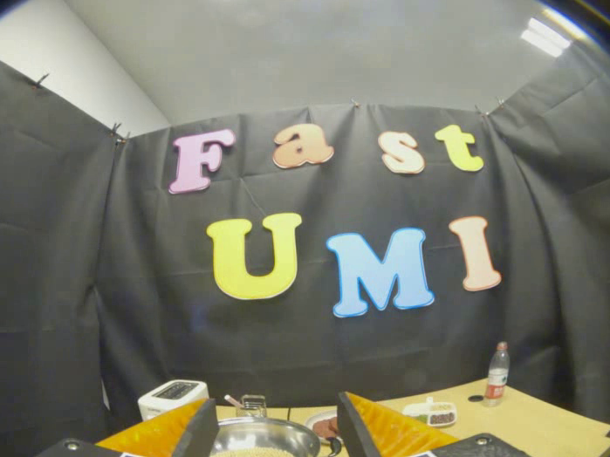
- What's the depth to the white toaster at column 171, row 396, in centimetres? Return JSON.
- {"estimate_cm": 54}
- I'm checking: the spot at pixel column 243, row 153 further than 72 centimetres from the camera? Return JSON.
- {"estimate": true}
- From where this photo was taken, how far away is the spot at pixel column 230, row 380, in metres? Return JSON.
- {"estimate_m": 0.84}
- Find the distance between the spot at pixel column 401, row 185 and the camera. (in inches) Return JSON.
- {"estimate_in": 42}
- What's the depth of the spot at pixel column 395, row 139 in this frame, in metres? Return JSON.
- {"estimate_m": 1.15}
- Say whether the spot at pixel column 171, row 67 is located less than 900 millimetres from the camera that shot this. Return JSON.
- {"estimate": false}
